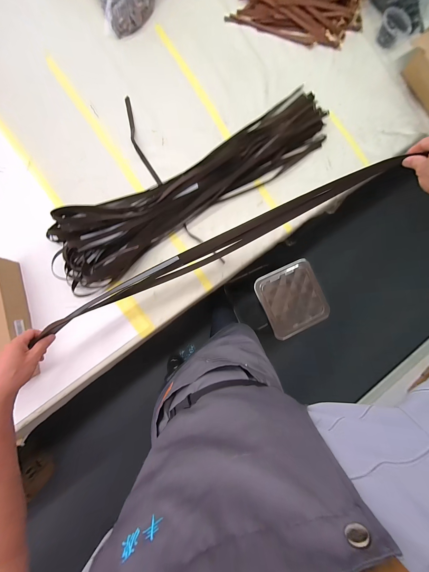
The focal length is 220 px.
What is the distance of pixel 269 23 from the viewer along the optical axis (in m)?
0.77

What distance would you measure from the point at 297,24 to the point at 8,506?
1464 mm

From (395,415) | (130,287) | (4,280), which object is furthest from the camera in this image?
(4,280)

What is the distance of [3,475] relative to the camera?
31.7 cm

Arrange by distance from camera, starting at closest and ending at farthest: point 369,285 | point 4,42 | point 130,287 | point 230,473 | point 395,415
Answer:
point 230,473, point 395,415, point 130,287, point 4,42, point 369,285

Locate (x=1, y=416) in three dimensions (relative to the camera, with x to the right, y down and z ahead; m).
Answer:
(-0.341, 0.208, 0.347)

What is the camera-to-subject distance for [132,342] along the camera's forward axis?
655mm

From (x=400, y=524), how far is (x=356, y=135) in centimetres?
107.6

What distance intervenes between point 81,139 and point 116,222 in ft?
0.95

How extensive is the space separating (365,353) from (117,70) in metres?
1.64

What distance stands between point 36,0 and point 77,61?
8.08 inches

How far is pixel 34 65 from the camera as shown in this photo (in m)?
0.65

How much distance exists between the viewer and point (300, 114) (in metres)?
0.74

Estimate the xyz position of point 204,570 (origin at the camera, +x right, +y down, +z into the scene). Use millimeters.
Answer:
(-7, 189, 144)

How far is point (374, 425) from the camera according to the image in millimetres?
231

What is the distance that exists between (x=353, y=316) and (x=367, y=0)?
139.9 centimetres

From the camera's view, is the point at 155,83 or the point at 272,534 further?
the point at 155,83

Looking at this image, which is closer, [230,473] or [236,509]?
[236,509]

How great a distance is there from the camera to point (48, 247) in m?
0.65

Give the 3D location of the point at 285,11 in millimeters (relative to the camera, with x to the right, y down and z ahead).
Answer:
(252, -975, 769)

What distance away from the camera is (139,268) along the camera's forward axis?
0.68m

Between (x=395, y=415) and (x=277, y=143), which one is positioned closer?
(x=395, y=415)

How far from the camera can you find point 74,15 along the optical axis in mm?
666
